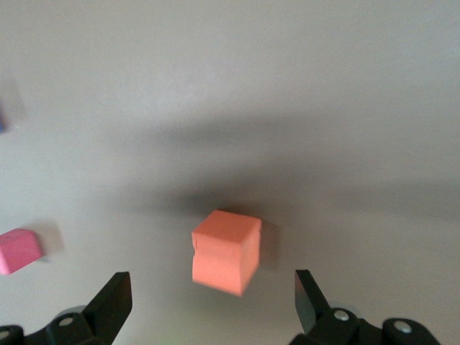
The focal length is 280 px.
Q: How far off are the gripper fingertips from the block @ (19, 248)?
A: 41.1 centimetres
